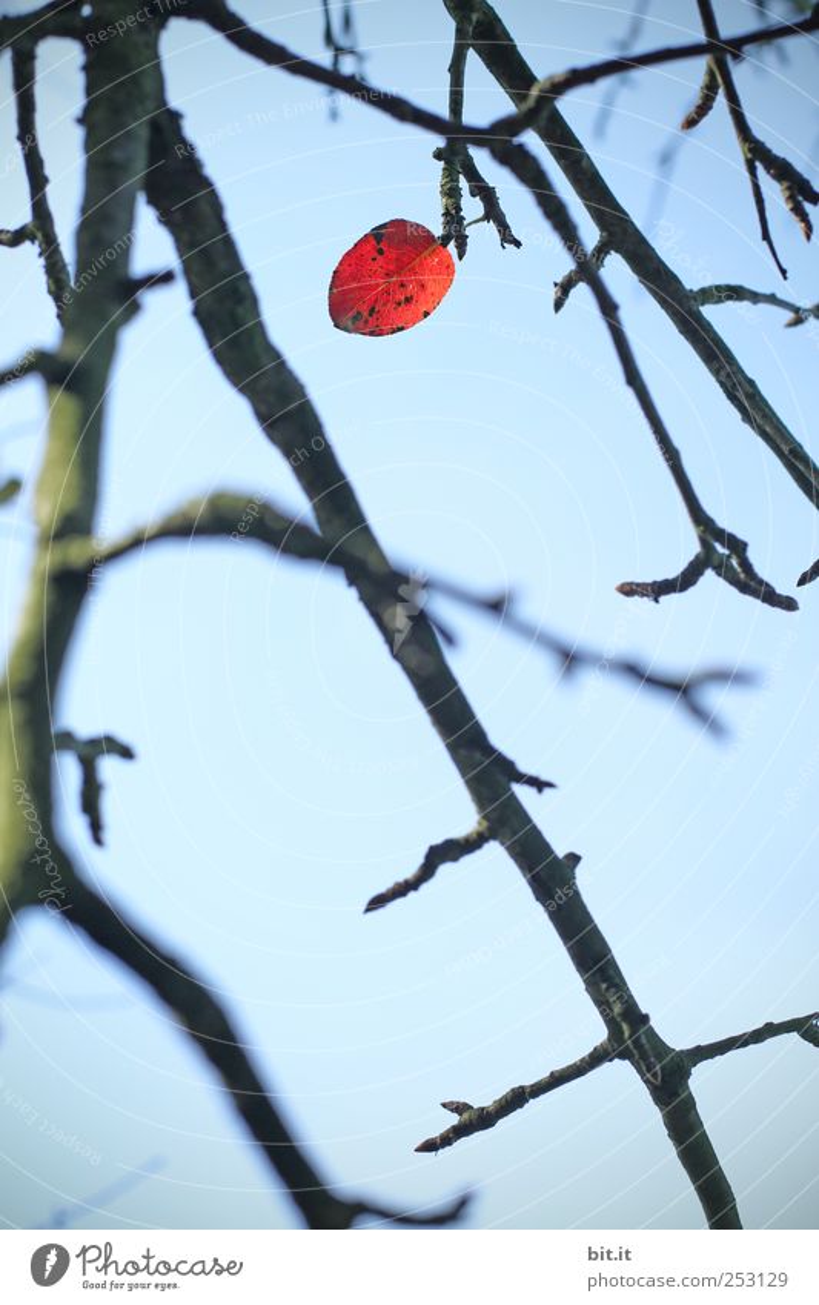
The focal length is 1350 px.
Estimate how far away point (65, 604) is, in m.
0.43
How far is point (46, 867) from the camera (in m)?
0.41
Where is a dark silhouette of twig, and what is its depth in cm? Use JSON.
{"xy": [394, 584], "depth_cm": 45.0}
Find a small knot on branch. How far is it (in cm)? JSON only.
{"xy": [89, 772], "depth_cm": 47.0}
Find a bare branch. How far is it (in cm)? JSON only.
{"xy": [423, 647], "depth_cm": 48.8}
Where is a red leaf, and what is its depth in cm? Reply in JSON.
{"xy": [389, 280], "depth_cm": 57.6}
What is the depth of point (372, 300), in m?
0.58
